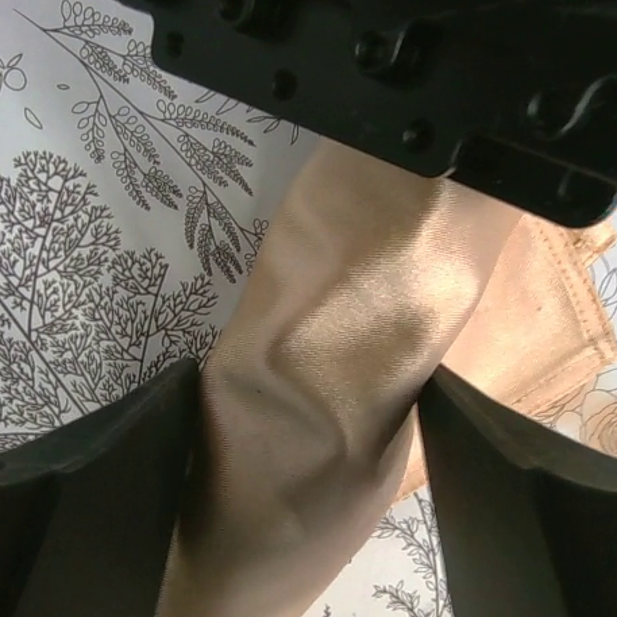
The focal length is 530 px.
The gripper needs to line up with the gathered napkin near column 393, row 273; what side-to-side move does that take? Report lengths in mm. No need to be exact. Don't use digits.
right by twenty millimetres
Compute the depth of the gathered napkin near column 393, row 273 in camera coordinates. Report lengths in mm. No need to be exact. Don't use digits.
one hundred twenty-one millimetres
